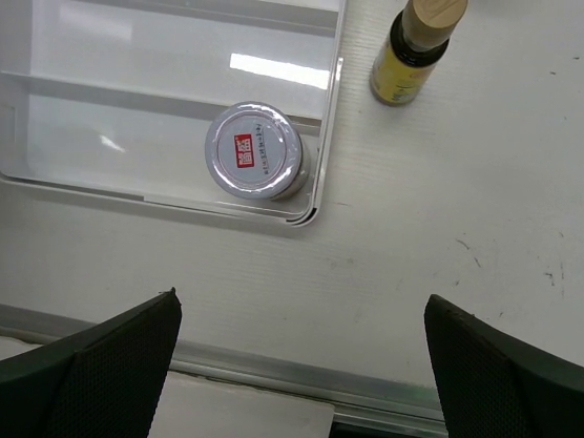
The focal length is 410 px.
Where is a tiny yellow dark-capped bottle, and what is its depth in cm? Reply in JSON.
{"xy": [417, 42], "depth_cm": 22.3}
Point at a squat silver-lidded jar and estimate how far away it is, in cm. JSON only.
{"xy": [253, 149], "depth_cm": 26.2}
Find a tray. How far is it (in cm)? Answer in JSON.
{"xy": [111, 88], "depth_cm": 35.3}
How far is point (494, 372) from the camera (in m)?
0.091
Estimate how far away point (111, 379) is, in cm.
10.2
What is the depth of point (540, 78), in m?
0.344
